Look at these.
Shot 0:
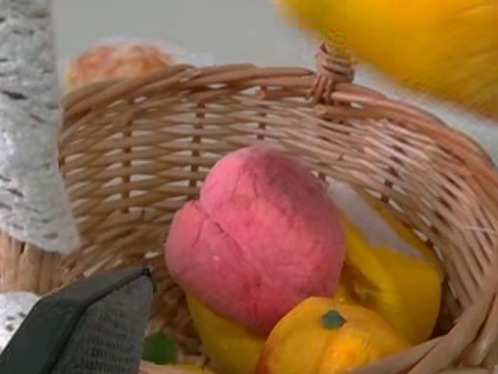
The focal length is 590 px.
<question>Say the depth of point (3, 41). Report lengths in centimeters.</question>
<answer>9.0 cm</answer>
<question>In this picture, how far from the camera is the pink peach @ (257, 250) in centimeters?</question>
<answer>20.0 cm</answer>
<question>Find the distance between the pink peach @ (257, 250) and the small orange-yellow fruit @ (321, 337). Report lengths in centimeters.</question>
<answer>4.9 cm</answer>
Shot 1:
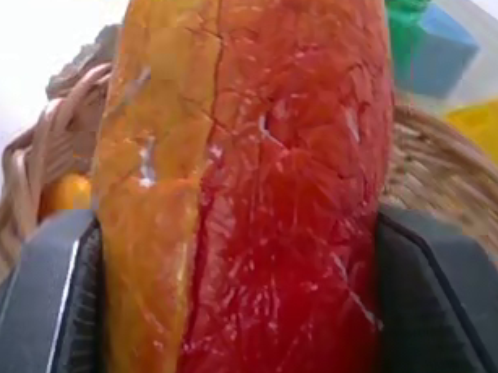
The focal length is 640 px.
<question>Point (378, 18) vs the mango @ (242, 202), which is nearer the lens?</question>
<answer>the mango @ (242, 202)</answer>
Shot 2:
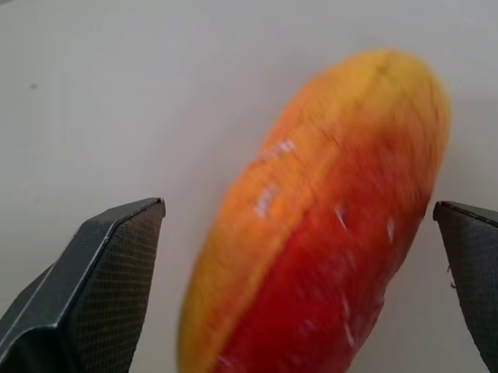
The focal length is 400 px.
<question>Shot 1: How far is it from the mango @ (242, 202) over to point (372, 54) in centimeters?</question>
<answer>3.2 cm</answer>
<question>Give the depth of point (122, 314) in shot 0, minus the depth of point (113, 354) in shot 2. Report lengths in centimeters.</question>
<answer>2.1 cm</answer>
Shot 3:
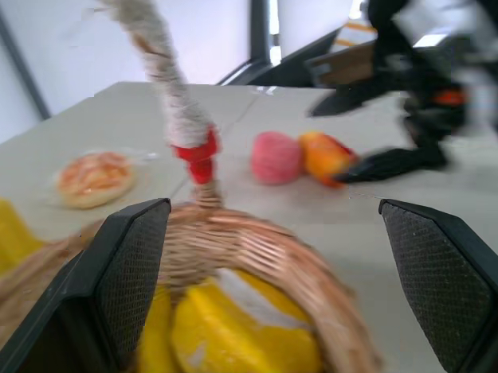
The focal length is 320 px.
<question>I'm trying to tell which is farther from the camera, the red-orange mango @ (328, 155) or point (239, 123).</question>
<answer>point (239, 123)</answer>
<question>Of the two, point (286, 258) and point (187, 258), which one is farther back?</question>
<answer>point (187, 258)</answer>
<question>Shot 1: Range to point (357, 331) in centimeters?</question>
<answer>7.8 cm</answer>
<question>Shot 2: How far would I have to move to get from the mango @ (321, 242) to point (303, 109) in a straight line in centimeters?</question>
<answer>3.3 cm</answer>
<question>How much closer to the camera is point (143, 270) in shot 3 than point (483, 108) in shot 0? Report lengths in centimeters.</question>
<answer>7.8 cm</answer>
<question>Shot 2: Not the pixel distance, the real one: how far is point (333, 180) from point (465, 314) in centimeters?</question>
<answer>4.1 cm</answer>
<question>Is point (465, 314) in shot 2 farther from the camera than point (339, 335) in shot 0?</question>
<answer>no</answer>
